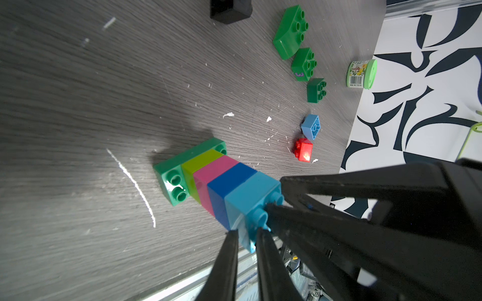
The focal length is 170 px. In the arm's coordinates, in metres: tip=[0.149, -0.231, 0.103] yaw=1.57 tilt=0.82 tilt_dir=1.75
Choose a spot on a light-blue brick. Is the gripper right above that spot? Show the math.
Light-blue brick: pixel (250, 198)
Going straight down, the gripper lands at: (232, 229)
Offset right in the picture ≈ 0.008 m
Offset up in the picture ≈ 0.020 m
Picture right, in the arm's axes = (cos(yaw), sin(yaw)) = (cos(1.57), sin(1.57)) = (0.001, 1.000)
Picture up, in the arm's axes = (-sin(yaw), cos(yaw)) = (-1.000, 0.001)
Move = offset right · picture right + offset up · picture up = 0.008 · (0.001, 1.000) + 0.020 · (-1.000, 0.001) = (-0.020, 0.008) m
Target = tip + move = (0.149, -0.231) + (-0.020, 0.008) = (0.129, -0.223) m
Length of the move = √((-0.020)² + 0.008²) = 0.022 m
Lined up (within 0.02 m)? 0.022 ≥ 0.02, so no
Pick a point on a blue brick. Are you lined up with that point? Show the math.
Blue brick: pixel (311, 128)
Going straight down, the gripper lands at: (232, 229)
Offset right in the picture ≈ 0.246 m
Offset up in the picture ≈ 0.004 m
Picture right, in the arm's axes = (cos(yaw), sin(yaw)) = (cos(1.57), sin(1.57)) = (0.001, 1.000)
Picture up, in the arm's axes = (-sin(yaw), cos(yaw)) = (-1.000, 0.001)
Move = offset right · picture right + offset up · picture up = 0.246 · (0.001, 1.000) + 0.004 · (-1.000, 0.001) = (-0.004, 0.246) m
Target = tip + move = (0.149, -0.231) + (-0.004, 0.246) = (0.145, 0.015) m
Length of the move = √((-0.004)² + 0.246²) = 0.246 m
Lined up (within 0.02 m)? 0.246 ≥ 0.02, so no
